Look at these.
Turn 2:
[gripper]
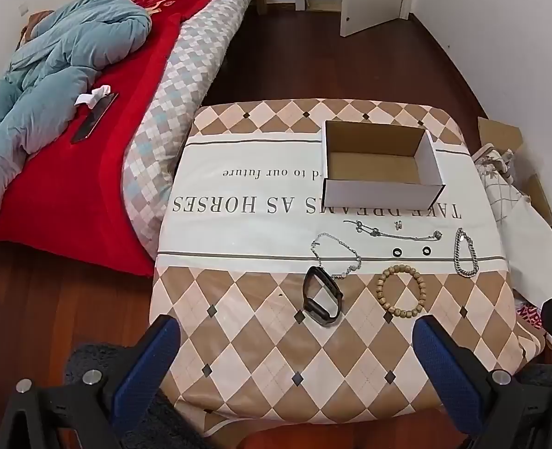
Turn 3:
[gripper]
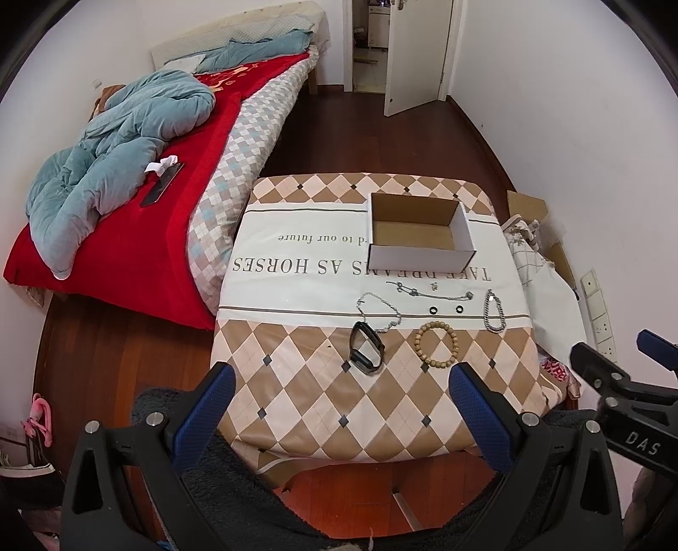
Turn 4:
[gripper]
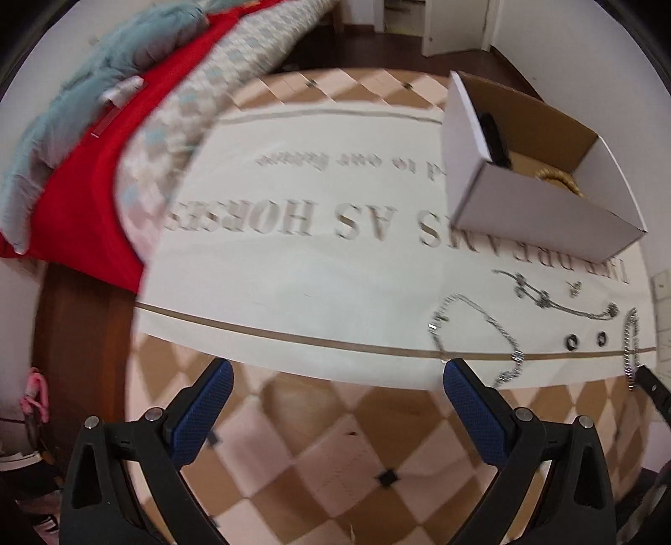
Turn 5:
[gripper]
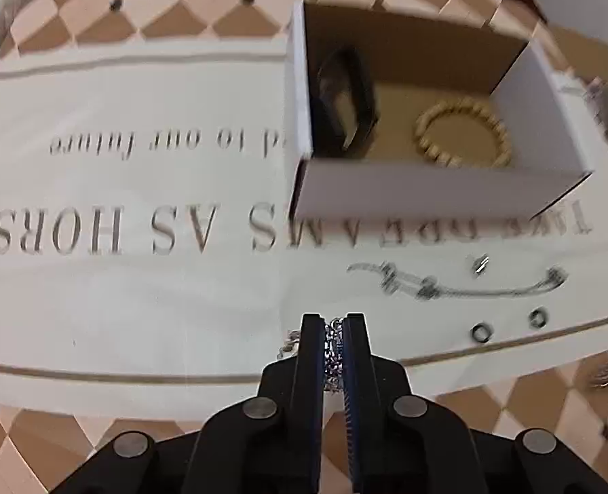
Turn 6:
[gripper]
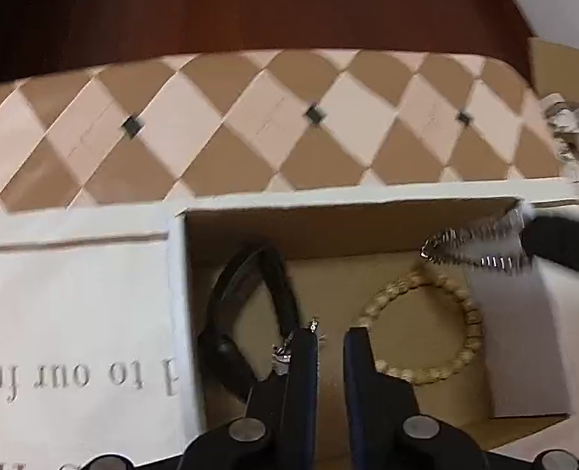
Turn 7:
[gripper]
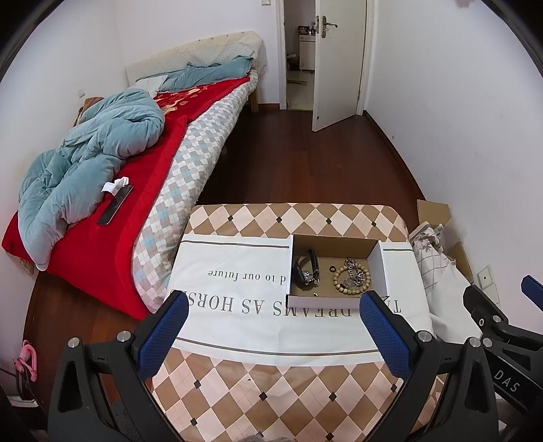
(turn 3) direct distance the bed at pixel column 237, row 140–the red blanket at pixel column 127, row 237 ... 16.7 in.
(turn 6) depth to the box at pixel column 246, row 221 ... 7.9 in.
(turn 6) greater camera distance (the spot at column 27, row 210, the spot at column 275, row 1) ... The spot at column 275, row 1.
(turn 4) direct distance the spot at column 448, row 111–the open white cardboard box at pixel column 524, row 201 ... 4.2 in.
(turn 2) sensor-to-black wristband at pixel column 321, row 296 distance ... 14.7 in.
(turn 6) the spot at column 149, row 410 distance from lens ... 8.6 in.
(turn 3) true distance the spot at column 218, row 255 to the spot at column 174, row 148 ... 19.3 in.
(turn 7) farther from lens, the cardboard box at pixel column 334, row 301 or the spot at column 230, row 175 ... The spot at column 230, row 175.
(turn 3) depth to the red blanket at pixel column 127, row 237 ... 18.0 in.
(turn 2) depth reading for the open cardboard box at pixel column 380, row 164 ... 18.3 in.
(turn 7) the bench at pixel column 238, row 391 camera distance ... 11.0 in.
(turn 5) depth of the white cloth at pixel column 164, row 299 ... 8.9 in.
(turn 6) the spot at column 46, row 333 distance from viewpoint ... 8.8 in.
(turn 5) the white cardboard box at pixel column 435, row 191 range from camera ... 8.8 in.
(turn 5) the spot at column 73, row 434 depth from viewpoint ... 7.6 in.
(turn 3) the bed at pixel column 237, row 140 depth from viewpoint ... 25.5 in.
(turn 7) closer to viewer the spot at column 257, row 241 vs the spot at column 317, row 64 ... The spot at column 257, row 241.
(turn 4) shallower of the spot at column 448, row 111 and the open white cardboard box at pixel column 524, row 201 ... The open white cardboard box at pixel column 524, row 201.
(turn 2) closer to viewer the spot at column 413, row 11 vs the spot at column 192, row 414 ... The spot at column 192, row 414.
